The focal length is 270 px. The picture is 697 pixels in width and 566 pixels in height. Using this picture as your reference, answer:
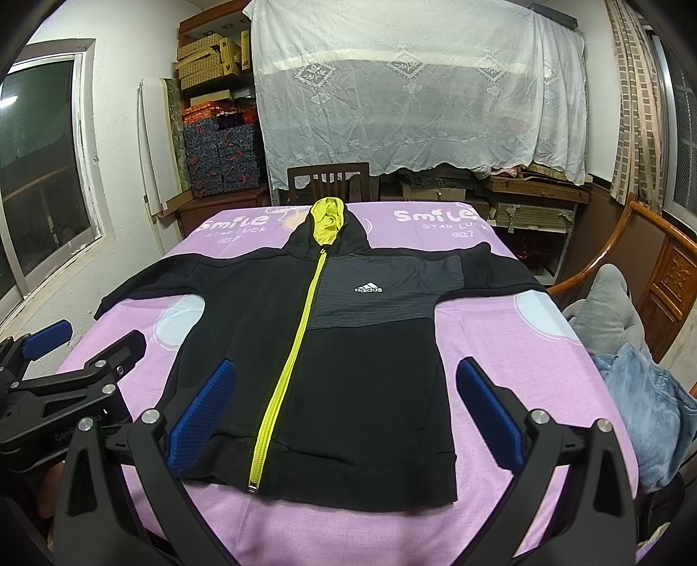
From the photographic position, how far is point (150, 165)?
1104 mm

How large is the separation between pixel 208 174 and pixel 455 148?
1435mm

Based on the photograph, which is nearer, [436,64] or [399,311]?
[399,311]

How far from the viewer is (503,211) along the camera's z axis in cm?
122.2

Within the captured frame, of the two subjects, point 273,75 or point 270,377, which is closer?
point 270,377

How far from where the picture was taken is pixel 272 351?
0.323 m

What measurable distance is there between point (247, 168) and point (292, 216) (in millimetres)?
925

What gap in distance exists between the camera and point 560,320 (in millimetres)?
325

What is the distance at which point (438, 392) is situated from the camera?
262 mm

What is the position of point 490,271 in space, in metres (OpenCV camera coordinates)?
(0.265, -0.028, 0.440)

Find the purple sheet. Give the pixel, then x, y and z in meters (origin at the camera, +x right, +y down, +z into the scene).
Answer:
(514,361), at (0.216, 0.095, 0.284)

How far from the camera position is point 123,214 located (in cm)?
102.1

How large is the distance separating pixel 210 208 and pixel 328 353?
4.691 feet

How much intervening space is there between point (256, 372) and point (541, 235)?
5.653 ft

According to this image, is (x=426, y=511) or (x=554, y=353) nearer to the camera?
(x=426, y=511)

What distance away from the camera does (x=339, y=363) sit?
1.006ft

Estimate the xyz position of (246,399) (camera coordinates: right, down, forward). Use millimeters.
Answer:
(-108, 122, 262)

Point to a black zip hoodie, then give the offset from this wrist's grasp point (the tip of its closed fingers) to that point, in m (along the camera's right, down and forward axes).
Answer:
[357,361], offset (0.014, 0.051, 0.179)

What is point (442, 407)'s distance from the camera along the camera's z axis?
244mm

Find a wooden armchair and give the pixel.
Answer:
(677, 277)
